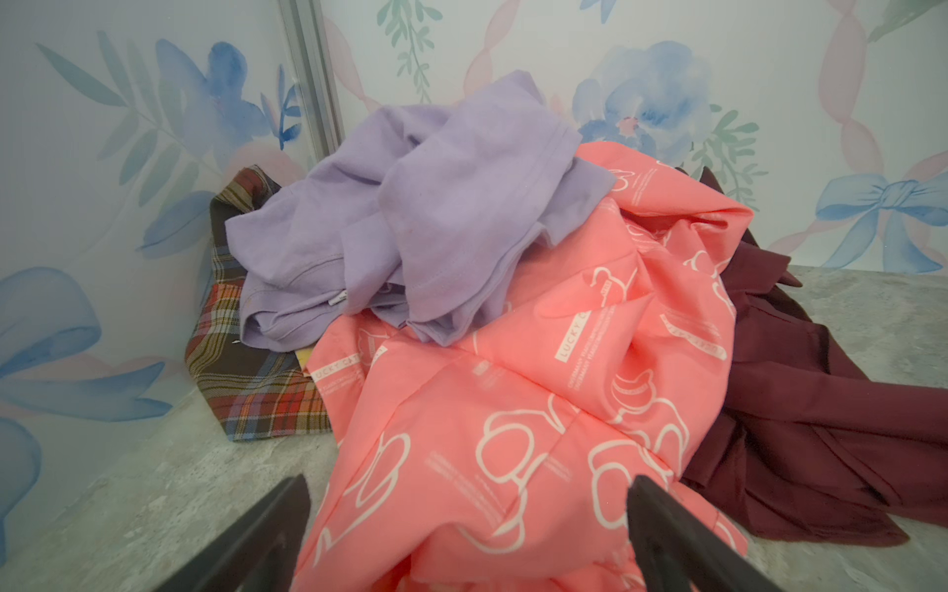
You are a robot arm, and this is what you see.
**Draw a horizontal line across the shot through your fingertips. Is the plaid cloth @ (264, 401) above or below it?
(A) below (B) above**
(B)

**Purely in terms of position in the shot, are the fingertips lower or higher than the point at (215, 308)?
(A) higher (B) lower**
(B)

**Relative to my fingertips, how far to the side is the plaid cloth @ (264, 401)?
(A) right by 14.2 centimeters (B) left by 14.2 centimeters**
(B)

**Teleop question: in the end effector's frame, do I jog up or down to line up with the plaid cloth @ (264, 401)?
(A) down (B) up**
(A)

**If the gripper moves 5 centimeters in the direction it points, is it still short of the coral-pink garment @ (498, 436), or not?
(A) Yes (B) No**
(B)

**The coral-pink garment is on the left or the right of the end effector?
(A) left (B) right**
(B)

